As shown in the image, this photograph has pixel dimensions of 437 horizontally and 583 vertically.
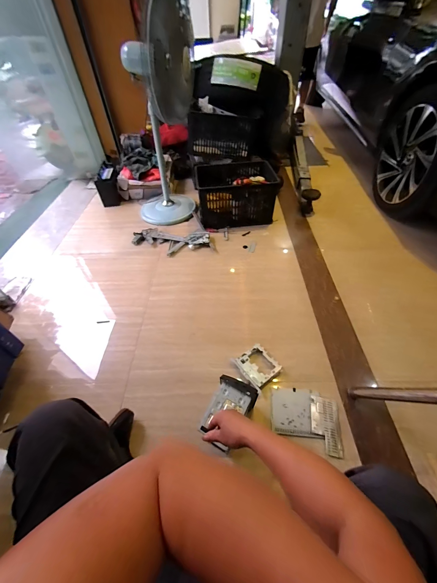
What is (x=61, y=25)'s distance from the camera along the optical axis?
1867mm

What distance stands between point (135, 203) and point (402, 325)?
2026 mm

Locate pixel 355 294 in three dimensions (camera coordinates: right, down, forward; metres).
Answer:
(0.860, 0.020, 1.563)

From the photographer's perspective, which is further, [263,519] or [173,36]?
[173,36]

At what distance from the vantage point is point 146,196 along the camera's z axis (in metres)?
2.026

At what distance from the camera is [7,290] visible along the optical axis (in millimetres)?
1331

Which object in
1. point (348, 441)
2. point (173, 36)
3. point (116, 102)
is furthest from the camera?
point (116, 102)

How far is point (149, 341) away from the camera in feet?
3.633

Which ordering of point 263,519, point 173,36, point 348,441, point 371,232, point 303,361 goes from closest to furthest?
point 263,519
point 348,441
point 303,361
point 173,36
point 371,232

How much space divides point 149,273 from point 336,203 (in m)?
1.382

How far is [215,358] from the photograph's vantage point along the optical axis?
41.45 inches

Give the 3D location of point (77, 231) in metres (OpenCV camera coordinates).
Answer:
(-1.060, -0.450, 1.873)

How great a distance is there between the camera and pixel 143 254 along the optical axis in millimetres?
1522

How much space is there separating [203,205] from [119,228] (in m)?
0.794

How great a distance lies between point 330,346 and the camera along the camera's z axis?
1079 millimetres

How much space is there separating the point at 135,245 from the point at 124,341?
70.3 cm

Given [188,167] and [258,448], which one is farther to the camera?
[188,167]

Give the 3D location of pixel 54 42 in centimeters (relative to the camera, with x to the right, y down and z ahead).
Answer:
(-125.5, -190.4, 190.5)

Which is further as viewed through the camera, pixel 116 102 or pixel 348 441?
pixel 116 102

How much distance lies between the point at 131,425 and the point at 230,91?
95.12 inches

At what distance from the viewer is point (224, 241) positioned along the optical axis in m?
1.590

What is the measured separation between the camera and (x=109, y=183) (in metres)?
1.951

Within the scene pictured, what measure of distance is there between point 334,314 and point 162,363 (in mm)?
807
